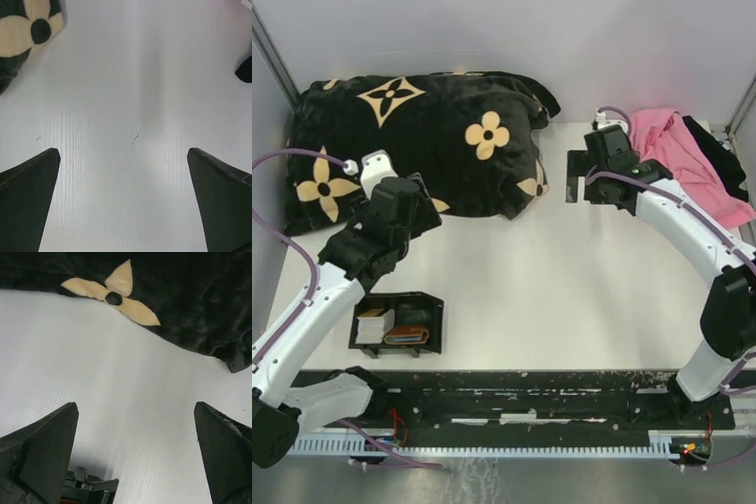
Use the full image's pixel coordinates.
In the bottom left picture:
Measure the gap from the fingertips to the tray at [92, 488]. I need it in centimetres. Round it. Approx. 18 cm
